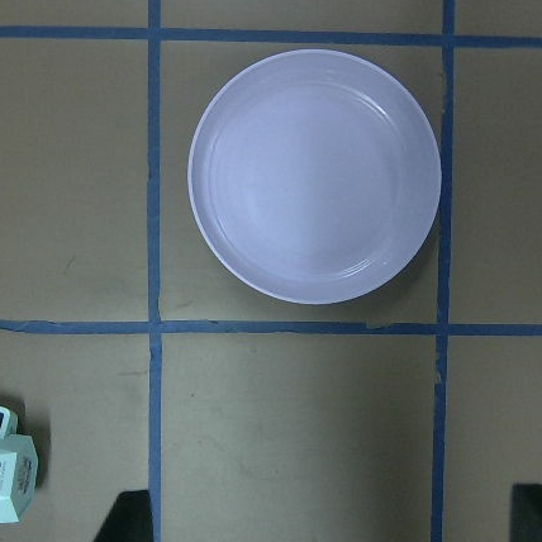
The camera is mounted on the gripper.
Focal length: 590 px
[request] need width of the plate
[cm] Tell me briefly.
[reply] About 20.2 centimetres across.
